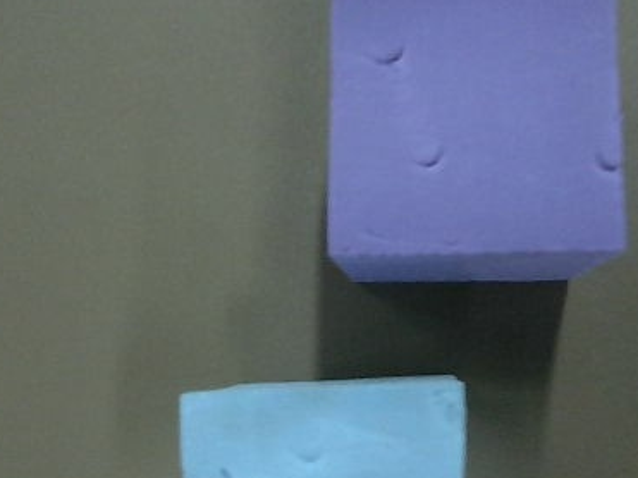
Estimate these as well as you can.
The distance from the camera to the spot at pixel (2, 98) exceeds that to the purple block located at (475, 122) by 7.9 cm.
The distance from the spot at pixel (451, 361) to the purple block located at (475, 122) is 7.9 cm.
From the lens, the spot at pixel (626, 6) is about 22.6 cm away.
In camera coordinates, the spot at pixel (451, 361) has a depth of 21.9 cm.
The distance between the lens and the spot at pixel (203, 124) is 23.6 cm.
